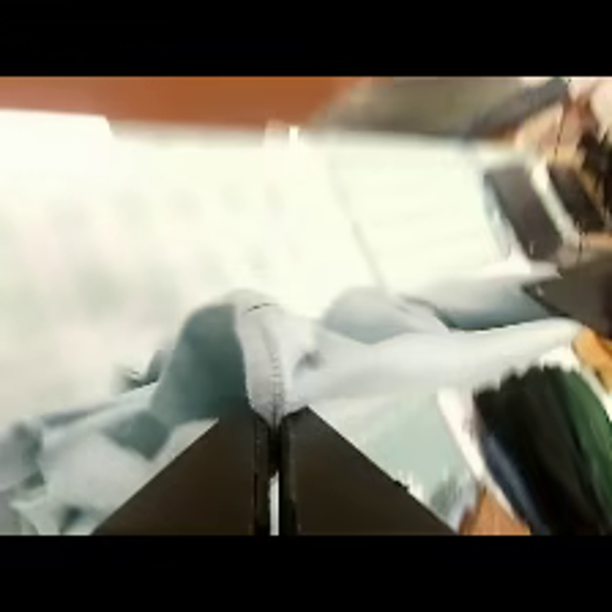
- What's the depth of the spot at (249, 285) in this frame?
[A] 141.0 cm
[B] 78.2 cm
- B
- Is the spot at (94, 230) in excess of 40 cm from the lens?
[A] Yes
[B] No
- A
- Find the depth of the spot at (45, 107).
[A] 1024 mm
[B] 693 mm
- B
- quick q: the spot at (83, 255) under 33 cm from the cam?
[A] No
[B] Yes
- A
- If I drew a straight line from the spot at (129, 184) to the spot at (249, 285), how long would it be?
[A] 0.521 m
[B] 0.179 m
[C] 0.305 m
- B
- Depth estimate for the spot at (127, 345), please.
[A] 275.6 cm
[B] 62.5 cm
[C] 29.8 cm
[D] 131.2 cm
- B
